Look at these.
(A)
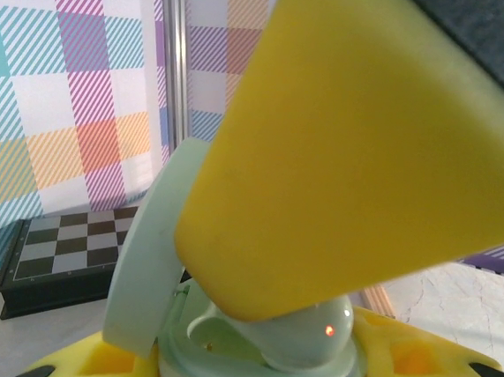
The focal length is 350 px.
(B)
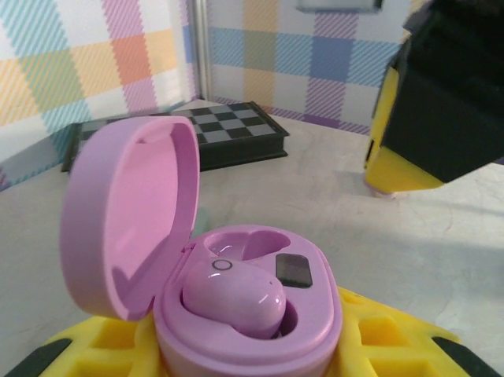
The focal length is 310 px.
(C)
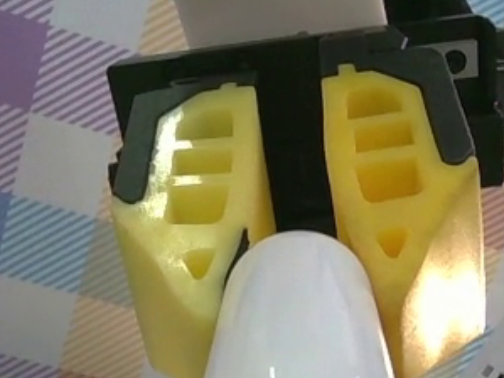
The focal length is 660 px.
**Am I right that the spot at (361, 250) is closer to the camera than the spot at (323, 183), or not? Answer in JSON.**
{"value": true}

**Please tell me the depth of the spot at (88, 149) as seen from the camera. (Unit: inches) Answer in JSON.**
{"value_in": 27.6}

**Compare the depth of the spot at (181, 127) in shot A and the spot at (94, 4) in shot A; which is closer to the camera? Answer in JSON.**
{"value": "spot at (94, 4) in shot A"}

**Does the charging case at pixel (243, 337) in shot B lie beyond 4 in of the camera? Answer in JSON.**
{"value": false}

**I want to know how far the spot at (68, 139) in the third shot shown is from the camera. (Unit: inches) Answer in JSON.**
{"value_in": 27.5}

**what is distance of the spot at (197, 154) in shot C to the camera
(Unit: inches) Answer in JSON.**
{"value_in": 4.9}

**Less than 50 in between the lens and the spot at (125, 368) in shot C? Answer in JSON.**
{"value": true}

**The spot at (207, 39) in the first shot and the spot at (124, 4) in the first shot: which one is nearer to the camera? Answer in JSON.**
{"value": "spot at (124, 4) in the first shot"}

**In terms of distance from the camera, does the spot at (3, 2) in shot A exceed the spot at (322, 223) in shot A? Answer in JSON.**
{"value": true}

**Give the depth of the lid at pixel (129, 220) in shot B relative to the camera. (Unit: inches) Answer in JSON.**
{"value_in": 2.8}

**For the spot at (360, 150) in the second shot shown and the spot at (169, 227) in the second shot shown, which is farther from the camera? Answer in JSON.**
{"value": "spot at (360, 150) in the second shot shown"}

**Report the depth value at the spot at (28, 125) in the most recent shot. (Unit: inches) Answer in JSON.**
{"value_in": 27.5}

